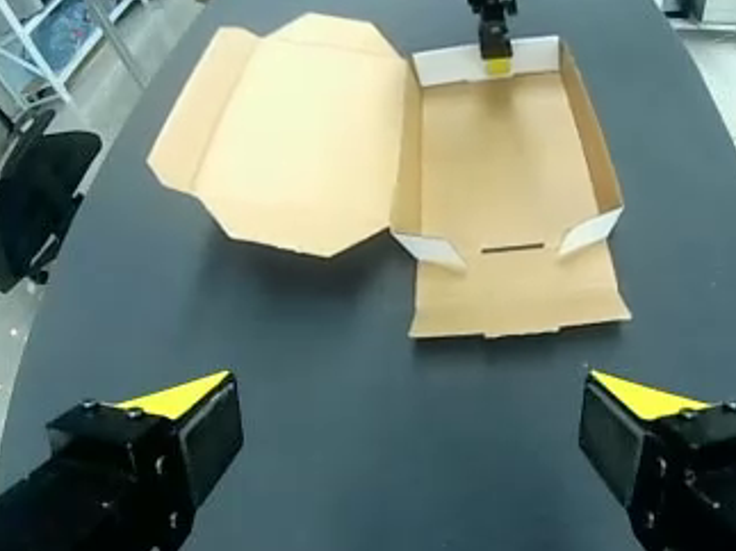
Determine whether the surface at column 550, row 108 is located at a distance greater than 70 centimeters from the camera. No
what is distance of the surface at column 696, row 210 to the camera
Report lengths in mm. 305
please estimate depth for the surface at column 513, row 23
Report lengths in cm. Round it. 47
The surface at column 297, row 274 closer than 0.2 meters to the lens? No
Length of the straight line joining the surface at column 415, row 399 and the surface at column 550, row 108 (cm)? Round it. 28
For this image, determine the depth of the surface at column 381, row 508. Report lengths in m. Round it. 0.27
